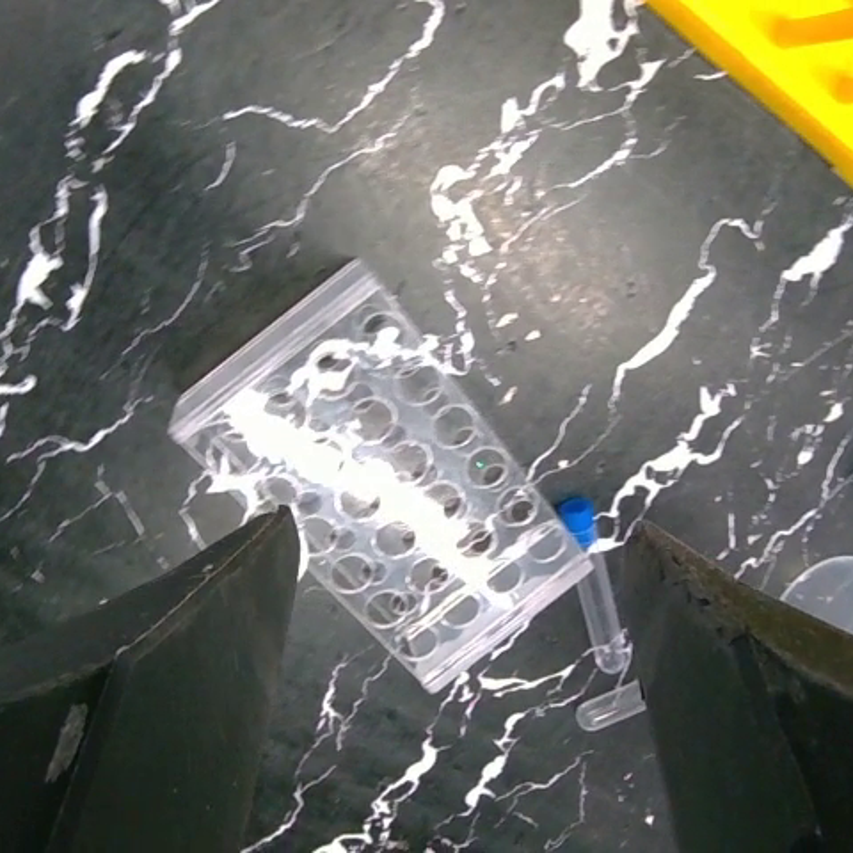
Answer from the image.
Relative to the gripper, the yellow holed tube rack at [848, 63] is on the right.
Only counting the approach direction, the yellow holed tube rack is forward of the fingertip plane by 18 cm.
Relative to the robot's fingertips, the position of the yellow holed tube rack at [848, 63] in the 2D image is higher.
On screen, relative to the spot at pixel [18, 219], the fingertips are lower.
